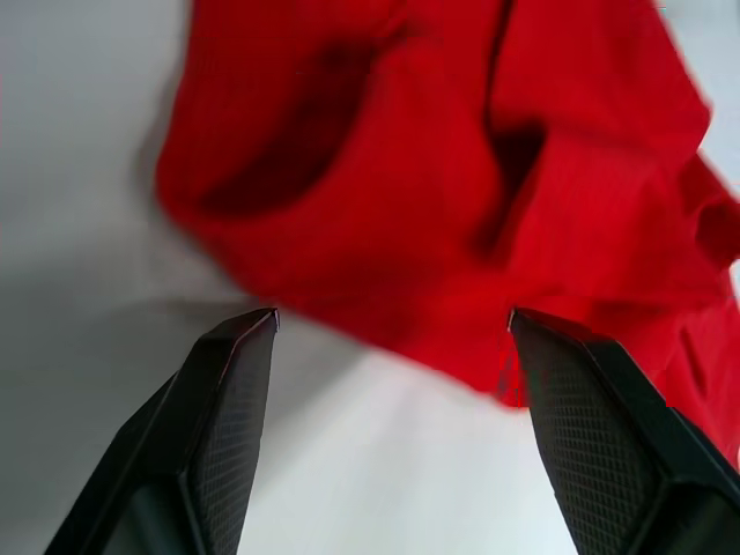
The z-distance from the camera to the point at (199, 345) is 2.9 inches.
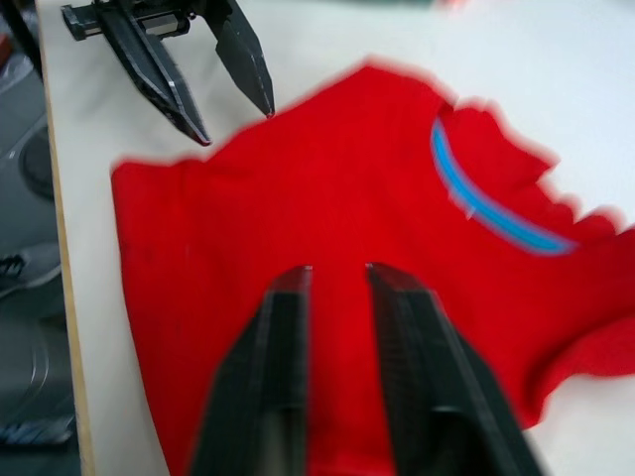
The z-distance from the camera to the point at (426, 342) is 2.6 inches.
